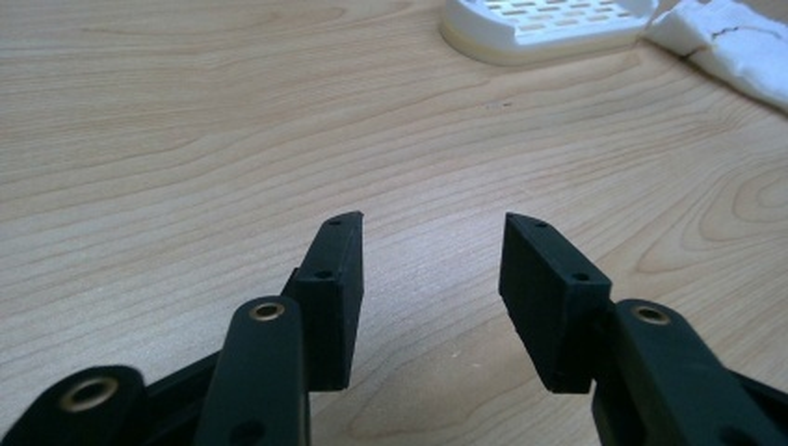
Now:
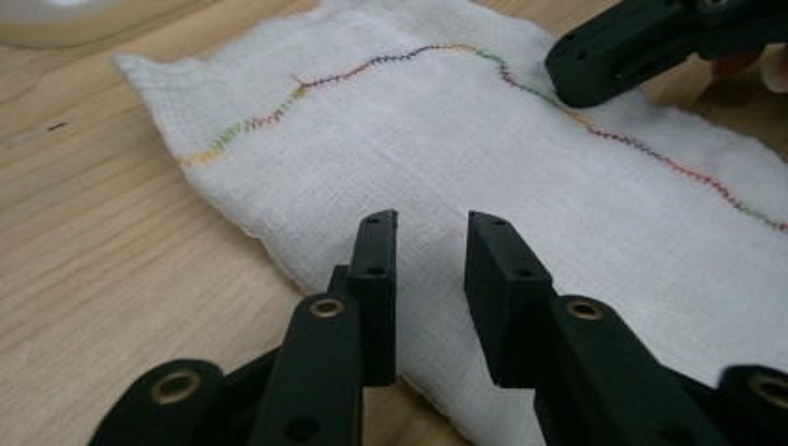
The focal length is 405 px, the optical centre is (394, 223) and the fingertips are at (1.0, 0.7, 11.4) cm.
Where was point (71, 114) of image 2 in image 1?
[513, 100]
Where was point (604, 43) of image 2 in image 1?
out of view
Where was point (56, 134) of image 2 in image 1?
[508, 108]
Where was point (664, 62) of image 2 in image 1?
out of view
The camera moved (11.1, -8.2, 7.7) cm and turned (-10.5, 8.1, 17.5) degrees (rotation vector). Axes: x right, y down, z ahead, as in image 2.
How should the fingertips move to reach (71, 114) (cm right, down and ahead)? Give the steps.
Match in image 1: (513, 100)
Lens distortion: small
Corrected for the turn = (513, 100) rotated by (10.5, -8.1, -17.5) degrees = (405, -6)
Parallax in x = 405 − 71 = 334 px
Pixels from centre = 405 − 394 = 11 px
Depth = (focal length × move right − pixels from centre × move ahead) / parallax = (405 × 11.1 − 11 × 7.7) / 334 = (4495.5 − 84.7) / 334 = 4410.8 / 334 = 13.2 cm
Right of the camera ≈ -10.7 cm
Down from the camera ≈ -3.6 cm
Offset = (right, down, depth) − fingertips = (-10.7, -3.6, 13.2) − (1.0, 0.7, 11.4) = (-11.7, -4.3, 1.8) cm
Between the fingers? no
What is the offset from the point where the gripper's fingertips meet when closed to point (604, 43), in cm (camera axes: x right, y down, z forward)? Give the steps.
Match in image 1: out of view, so can't triangulate
Depth by eye ≈ 13.1 cm
Right of the camera = (x − centre x) × depth / focal length = (604 − 394) × 13.1 / 405 = 6.8 cm
Down from the camera = (y − centre y) × depth / focal length = (43 − 223) × 13.1 / 405 = -5.8 cm
Offset = (right, down, depth) − fingertips = (6.8, -5.8, 13.1) − (1.0, 0.7, 11.4) = (5.8, -6.5, 1.7) cm
Between the fingers? no
